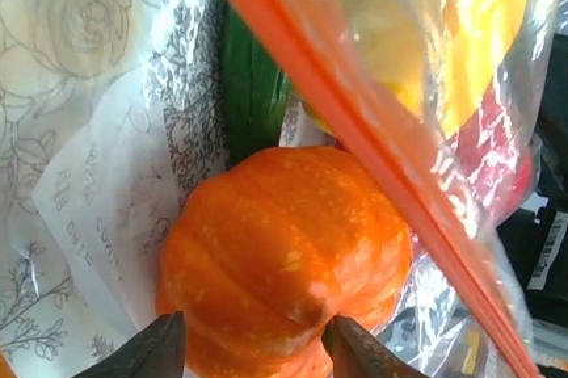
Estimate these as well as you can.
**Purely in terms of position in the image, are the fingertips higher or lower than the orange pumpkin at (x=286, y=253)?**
lower

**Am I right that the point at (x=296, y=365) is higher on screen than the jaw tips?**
no

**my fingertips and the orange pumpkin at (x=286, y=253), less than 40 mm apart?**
yes

